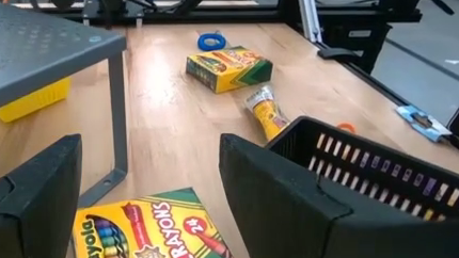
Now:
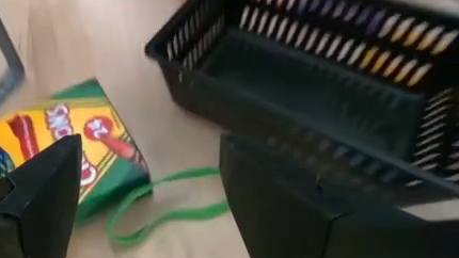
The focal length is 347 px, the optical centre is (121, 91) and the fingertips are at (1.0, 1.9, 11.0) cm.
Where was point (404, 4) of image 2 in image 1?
[453, 176]
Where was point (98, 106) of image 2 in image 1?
[195, 208]
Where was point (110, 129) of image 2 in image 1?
[205, 228]
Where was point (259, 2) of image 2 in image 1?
[326, 154]
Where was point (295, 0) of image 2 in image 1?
[357, 158]
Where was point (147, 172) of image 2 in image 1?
out of view
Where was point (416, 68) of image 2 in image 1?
out of view
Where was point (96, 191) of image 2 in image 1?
out of view
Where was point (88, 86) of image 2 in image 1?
[185, 192]
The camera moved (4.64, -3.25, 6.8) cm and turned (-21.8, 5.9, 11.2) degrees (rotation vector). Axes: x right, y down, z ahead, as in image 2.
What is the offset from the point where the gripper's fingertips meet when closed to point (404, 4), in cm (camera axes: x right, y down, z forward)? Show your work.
Same point in image 1: (453, 176)
Lens distortion: small
Without the rotation = (453, 176) rotated by (21.8, -5.9, -11.2) degrees = (391, -17)
Parallax in y = -17 - 4 = -21 px
Pixels from centre = -17 - 91 = -108 px
Depth = (focal length × move down - pixels from centre × move ahead) / parallax = (347 × (-3.25) - (-108) × 6.8) / (-21) = (-1127.75 - (-734.4)) / (-21) = -393.35 / (-21) = 18.7 cm
Right of the camera ≈ 15.4 cm
Down from the camera ≈ -4.7 cm
Offset = (right, down, depth) - fingertips = (15.4, -4.7, 18.7) - (1.0, 1.9, 11.0) = (14.4, -6.6, 7.7) cm
Would the fingertips close on that exact spot? no
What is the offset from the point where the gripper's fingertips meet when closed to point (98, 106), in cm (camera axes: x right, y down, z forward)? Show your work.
Same point in image 1: (195, 208)
Lens distortion: small
Without the rotation = (195, 208) rotated by (21.8, -5.9, -11.2) degrees = (163, 60)
Parallax in x = 163 - 98 = 65 px
Pixels from centre = 163 - 121 = 42 px
Depth = (focal length × move right - pixels from centre × move ahead) / parallax = (347 × 4.64 - 42 × 6.8) / 65 = (1610.08 - 285.6) / 65 = 1324.48 / 65 = 20.4 cm
Right of the camera = (x - centre x) × depth / focal length = (98 - 121) × 20.4 / 347 = -1.4 cm
Down from the camera = (y - centre y) × depth / focal length = (106 - 91) × 20.4 / 347 = 0.9 cm
Offset = (right, down, depth) - fingertips = (-1.4, 0.9, 20.4) - (1.0, 1.9, 11.0) = (-2.4, -1.0, 9.4) cm
Would the fingertips close on that exact spot? no
